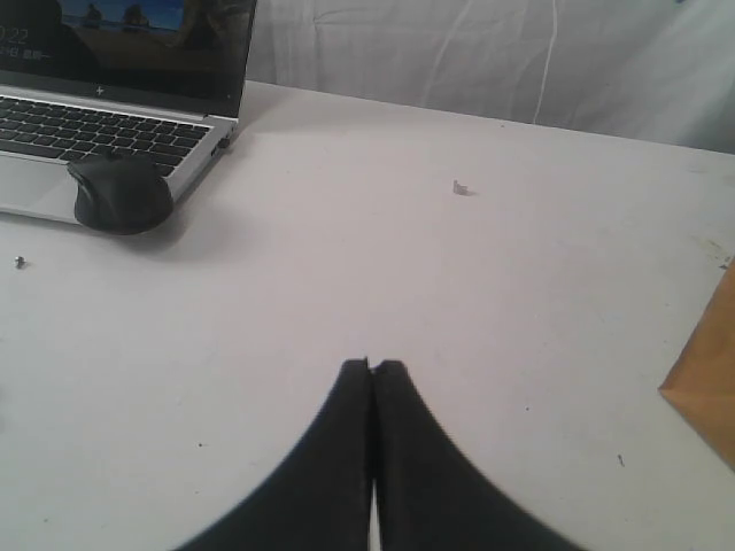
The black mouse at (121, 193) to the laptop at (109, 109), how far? 19.9 centimeters
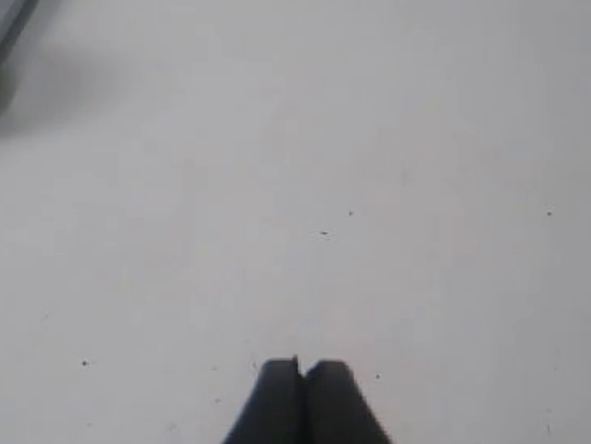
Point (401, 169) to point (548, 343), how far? 10.4 centimeters
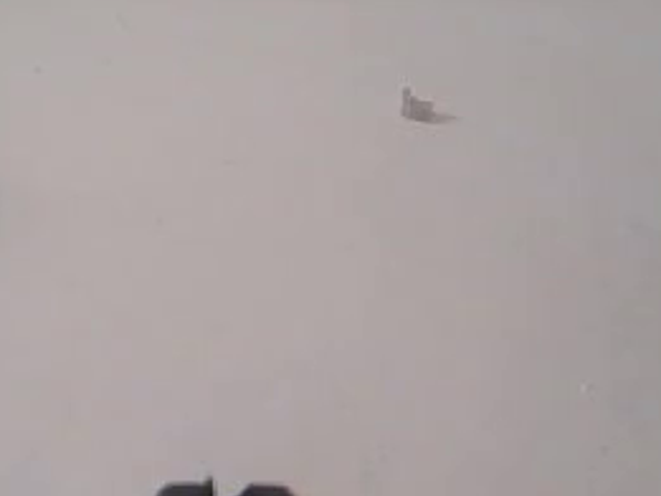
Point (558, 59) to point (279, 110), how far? 14.7 centimeters
